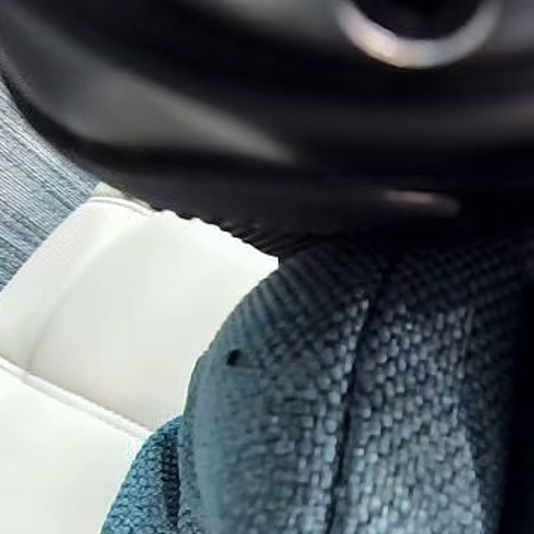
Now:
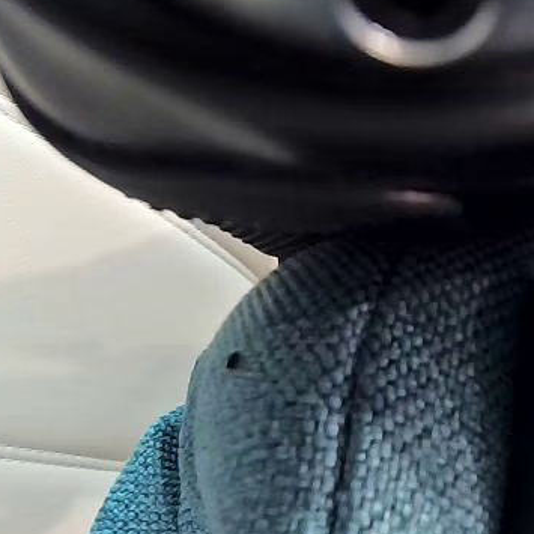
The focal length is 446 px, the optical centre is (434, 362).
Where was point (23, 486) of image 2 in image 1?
hidden
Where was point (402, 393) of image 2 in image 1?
moved
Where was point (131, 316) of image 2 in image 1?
hidden
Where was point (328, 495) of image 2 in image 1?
moved
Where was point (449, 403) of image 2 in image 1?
moved
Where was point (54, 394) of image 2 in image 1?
hidden
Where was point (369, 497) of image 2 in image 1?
moved
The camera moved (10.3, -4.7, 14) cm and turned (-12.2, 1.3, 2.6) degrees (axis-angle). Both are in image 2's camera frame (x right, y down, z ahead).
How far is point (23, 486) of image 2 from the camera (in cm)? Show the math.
Same point in image 1: hidden, so can't triangulate
Depth ≈ 26.2 cm
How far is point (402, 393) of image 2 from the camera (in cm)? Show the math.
Same point in image 1: it moved, so can't triangulate
Depth ≈ 5.1 cm
